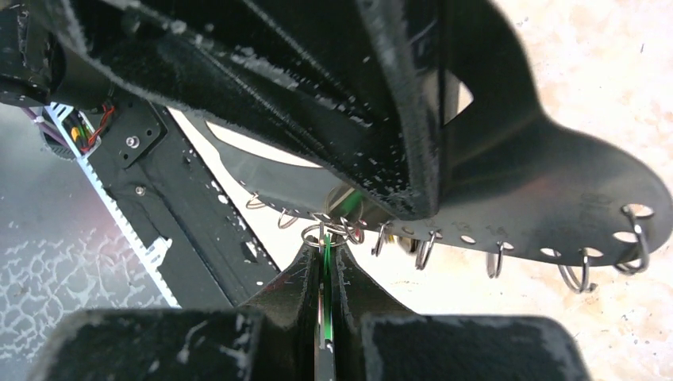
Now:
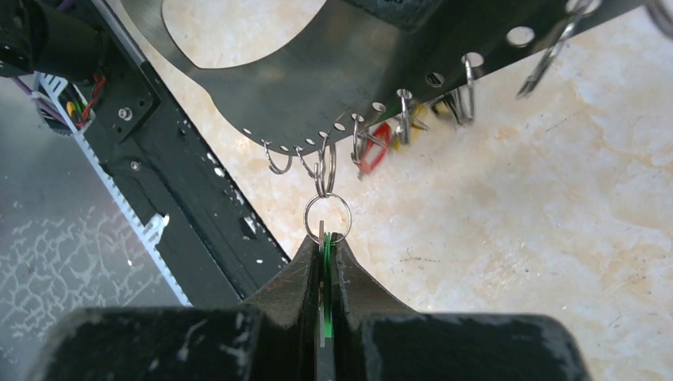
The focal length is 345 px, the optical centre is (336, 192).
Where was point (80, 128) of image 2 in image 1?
[84, 153]
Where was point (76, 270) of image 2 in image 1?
[73, 290]
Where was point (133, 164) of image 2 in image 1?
[138, 189]
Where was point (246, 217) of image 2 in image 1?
[248, 242]
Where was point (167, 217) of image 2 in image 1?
[170, 240]
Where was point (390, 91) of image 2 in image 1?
moved
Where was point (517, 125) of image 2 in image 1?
hidden
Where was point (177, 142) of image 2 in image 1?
[182, 170]
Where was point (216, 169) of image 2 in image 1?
[220, 196]
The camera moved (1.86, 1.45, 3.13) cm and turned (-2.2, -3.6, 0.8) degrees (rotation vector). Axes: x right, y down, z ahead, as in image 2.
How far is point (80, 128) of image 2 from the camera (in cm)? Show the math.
In image 1: (84, 153)
Lens distortion: small
With the camera's turn undone = (84, 153) rotated by (2.2, 3.6, -0.8) degrees = (114, 145)
Shift in x = 114 - 80 = 34 px
Pixels from centre = 114 - 336 = -222 px
Depth = (focal length · move right - pixels from centre · move ahead) / shift = (345 · 1.86 - (-222) · 3.13) / 34 = (641.7 - (-694.86)) / 34 = 1336.56 / 34 = 39.3 cm
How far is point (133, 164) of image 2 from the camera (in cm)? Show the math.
In image 1: (138, 189)
Lens distortion: small
With the camera's turn undone = (138, 189) rotated by (2.2, 3.6, -0.8) degrees = (166, 179)
Shift in x = 166 - 133 = 33 px
Pixels from centre = 166 - 336 = -170 px
Depth = (focal length · move right - pixels from centre · move ahead) / shift = (345 · 1.86 - (-170) · 3.13) / 33 = (641.7 - (-532.1)) / 33 = 1173.8 / 33 = 35.6 cm
